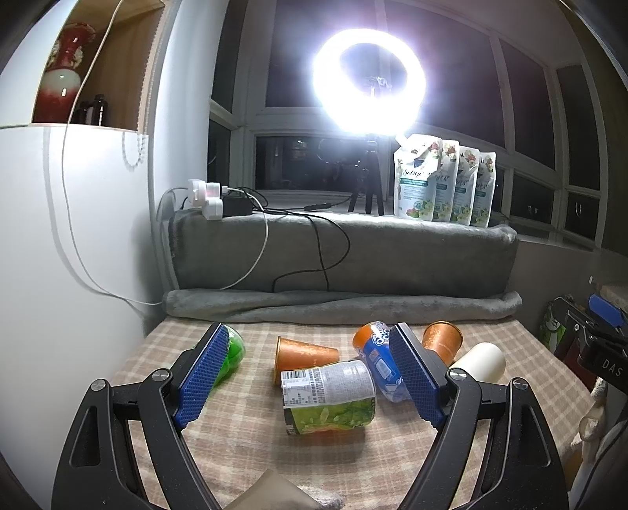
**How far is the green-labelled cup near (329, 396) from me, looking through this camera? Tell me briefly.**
Approximately 21.4 cm.

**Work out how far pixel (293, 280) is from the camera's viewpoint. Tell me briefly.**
48.0 cm or so.

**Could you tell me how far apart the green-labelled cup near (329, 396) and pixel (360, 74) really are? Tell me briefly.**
Roughly 64.7 cm.

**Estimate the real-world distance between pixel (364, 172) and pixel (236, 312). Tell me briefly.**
39.3 cm

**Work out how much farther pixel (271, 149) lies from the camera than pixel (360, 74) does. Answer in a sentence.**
Pixel (271, 149) sits 68.4 cm further back.

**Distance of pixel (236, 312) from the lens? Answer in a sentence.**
It's 44.9 cm away.

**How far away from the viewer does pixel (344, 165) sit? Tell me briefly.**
117.0 cm, roughly.

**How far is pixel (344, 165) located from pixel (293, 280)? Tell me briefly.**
~89.6 cm

